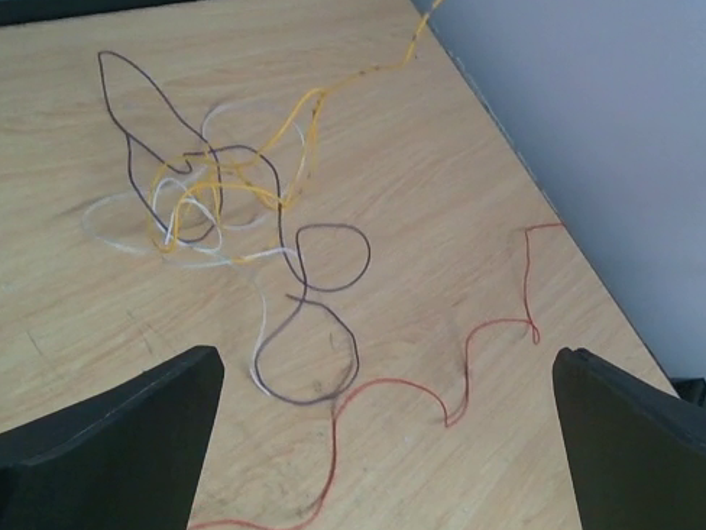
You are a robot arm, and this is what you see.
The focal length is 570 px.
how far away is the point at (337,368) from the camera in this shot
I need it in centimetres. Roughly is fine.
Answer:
Approximately 46 cm
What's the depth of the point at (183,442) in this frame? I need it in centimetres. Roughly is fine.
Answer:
Approximately 12 cm
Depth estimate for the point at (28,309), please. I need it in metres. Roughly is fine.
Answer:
Approximately 0.36 m
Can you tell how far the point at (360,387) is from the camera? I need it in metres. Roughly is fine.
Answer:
Approximately 0.47 m
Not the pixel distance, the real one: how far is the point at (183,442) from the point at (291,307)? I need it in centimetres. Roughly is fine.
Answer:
Approximately 34 cm
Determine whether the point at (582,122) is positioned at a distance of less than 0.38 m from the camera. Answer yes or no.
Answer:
No
